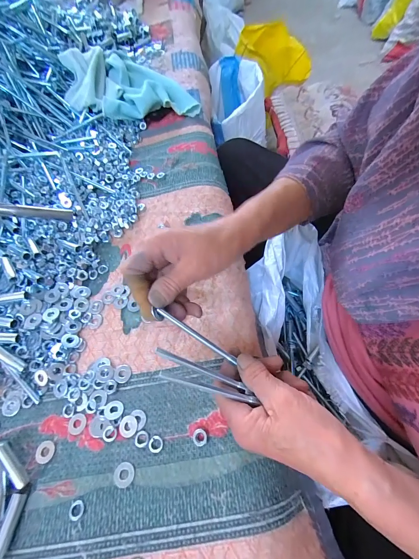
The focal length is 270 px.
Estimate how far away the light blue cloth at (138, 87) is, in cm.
53.0
